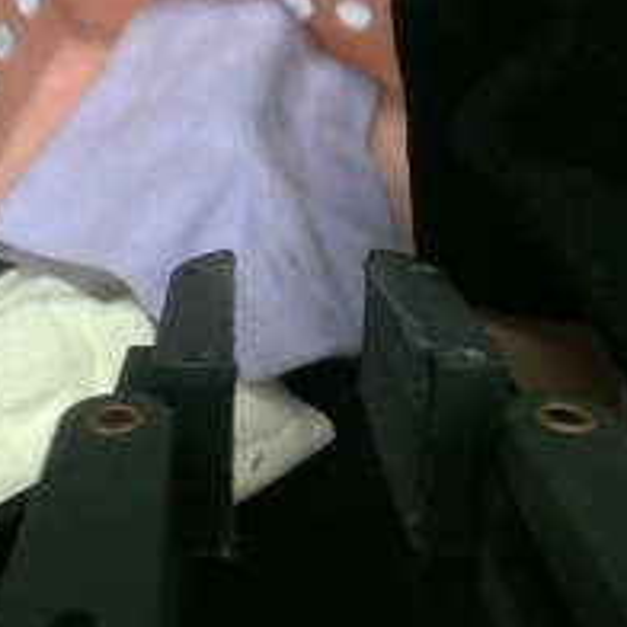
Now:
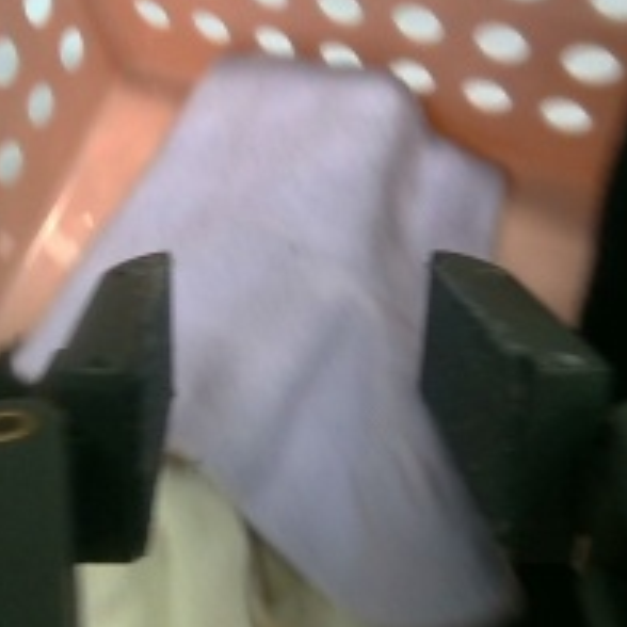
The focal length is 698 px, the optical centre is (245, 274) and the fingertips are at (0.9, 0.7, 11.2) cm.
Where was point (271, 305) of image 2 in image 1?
[178, 166]
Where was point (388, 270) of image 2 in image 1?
[274, 141]
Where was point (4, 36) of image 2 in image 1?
out of view
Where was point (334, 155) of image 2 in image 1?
[231, 57]
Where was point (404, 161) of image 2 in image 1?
[291, 66]
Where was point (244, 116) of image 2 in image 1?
[164, 39]
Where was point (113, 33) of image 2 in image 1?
out of view
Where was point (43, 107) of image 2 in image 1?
[4, 44]
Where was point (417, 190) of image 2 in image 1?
[303, 91]
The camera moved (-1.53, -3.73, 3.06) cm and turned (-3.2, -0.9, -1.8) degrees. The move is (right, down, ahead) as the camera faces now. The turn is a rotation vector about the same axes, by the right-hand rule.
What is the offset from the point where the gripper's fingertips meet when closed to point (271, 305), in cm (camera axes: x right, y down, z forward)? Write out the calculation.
In image 1: (178, 166)
Lens distortion: small
Corrected for the turn = (178, 166) rotated by (3.2, 0.9, 1.8) degrees = (192, 124)
Disparity in y = 124 - 305 = -181 px
Pixels from centre = 124 - 274 = -150 px
Depth = (focal length × move down - pixels from centre × move ahead) / disparity = (698 × (-3.73) - (-150) × 3.06) / (-181) = (-2603.54 - (-459)) / (-181) = -2144.54 / (-181) = 11.8 cm
Right of the camera = (x - centre x) × depth / focal length = (271 - 245) × 11.8 / 698 = 0.4 cm
Down from the camera = (y - centre y) × depth / focal length = (305 - 274) × 11.8 / 698 = 0.5 cm
From the fingertips = (right, down, depth) - fingertips = (0.4, 0.5, 11.8) - (0.9, 0.7, 11.2) = (-0.5, -0.2, 0.6) cm
Between the fingers? maybe
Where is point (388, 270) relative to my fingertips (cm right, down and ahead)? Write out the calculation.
In image 1: (274, 141)
Lens distortion: small
Corrected for the turn = (274, 141) rotated by (3.2, 0.9, 1.8) degrees = (290, 101)
Disparity in y = 101 - 270 = -169 px
Pixels from centre = 101 - 274 = -173 px
Depth = (focal length × move down - pixels from centre × move ahead) / disparity = (698 × (-3.73) - (-173) × 3.06) / (-169) = (-2603.54 - (-529.38)) / (-169) = -2074.16 / (-169) = 12.3 cm
Right of the camera = (x - centre x) × depth / focal length = (388 - 245) × 12.3 / 698 = 2.5 cm
Down from the camera = (y - centre y) × depth / focal length = (270 - 274) × 12.3 / 698 = -0.1 cm
From the fingertips = (right, down, depth) - fingertips = (2.5, -0.1, 12.3) - (0.9, 0.7, 11.2) = (1.6, -0.8, 1.1) cm
Between the fingers? maybe
